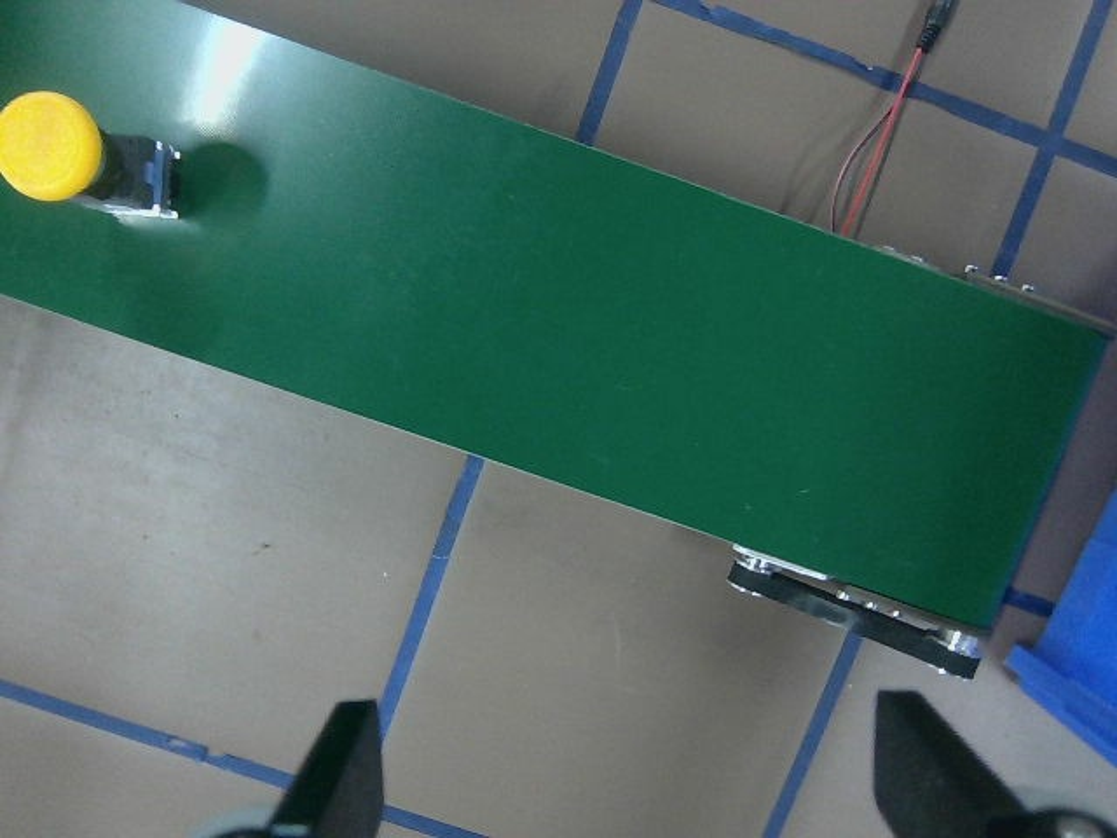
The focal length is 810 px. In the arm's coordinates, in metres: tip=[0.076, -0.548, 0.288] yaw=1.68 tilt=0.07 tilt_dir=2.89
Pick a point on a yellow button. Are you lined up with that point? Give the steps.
Yellow button: at (51, 145)
Going straight down, the gripper lands at: (573, 497)
Offset right in the image: about -0.195 m
Offset up in the image: about 0.155 m
Image right, in the arm's axes = (cos(yaw), sin(yaw)) = (cos(1.68), sin(1.68)) = (-0.109, 0.994)
Image up, in the arm's axes = (-sin(yaw), cos(yaw)) = (-0.994, -0.109)
Move = offset right * image right + offset up * image up = -0.195 * (-0.109, 0.994) + 0.155 * (-0.994, -0.109) = (-0.133, -0.211) m
Goal = tip + move = (0.076, -0.548) + (-0.133, -0.211) = (-0.057, -0.759) m
Distance to move = sqrt((-0.133)^2 + (-0.211)^2) = 0.249 m
Lined up (within 0.02 m)? 0.249 >= 0.02, so no
